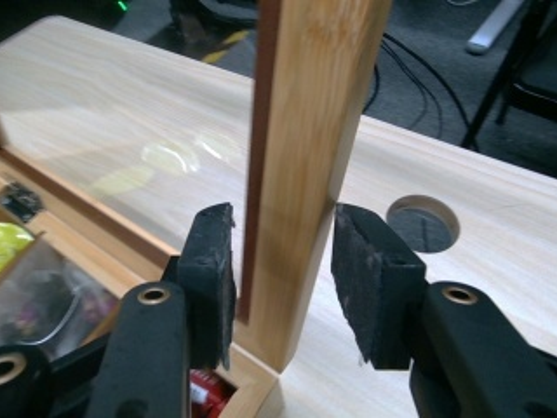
depth of the spot at x=204, y=307: 3.0 in
camera proximity the spot at x=498, y=32 vs the spot at x=324, y=197: The spot at x=324, y=197
more distant: the spot at x=145, y=253 or the spot at x=371, y=232: The spot at x=145, y=253
nearer of the spot at x=357, y=194 and the spot at x=119, y=115: The spot at x=357, y=194
the spot at x=498, y=32 to the spot at x=204, y=307 dist: 68.0 in
3D distance between the spot at x=371, y=232 and the spot at x=324, y=197: 0.5 in
point-to-point distance the spot at x=357, y=194–the spot at x=119, y=115: 9.7 in
